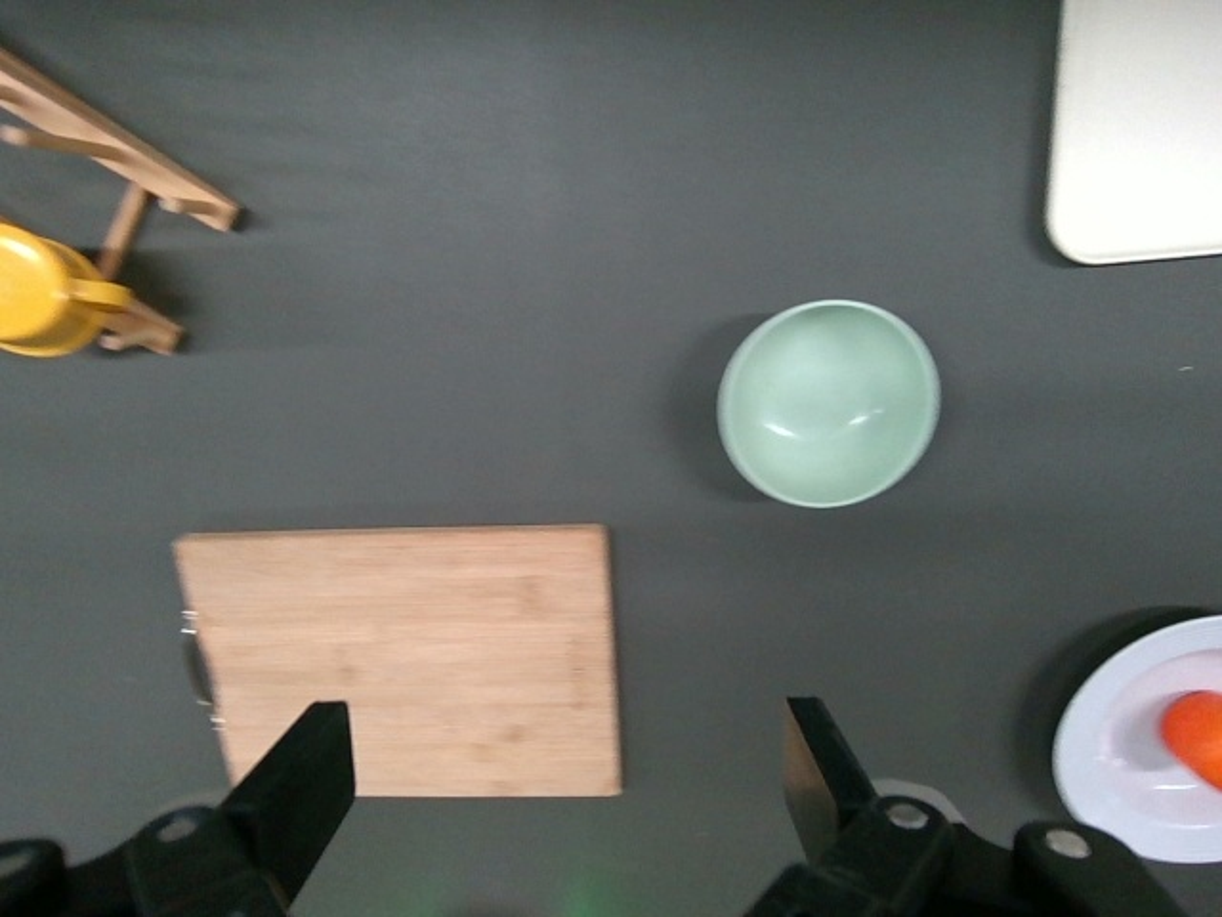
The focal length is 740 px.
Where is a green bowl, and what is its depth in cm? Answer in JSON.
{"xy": [829, 396], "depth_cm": 51.3}
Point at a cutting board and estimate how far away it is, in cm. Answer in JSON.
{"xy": [464, 644], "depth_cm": 58.1}
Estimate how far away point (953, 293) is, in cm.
49.7
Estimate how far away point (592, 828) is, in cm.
63.8
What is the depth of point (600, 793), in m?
0.616
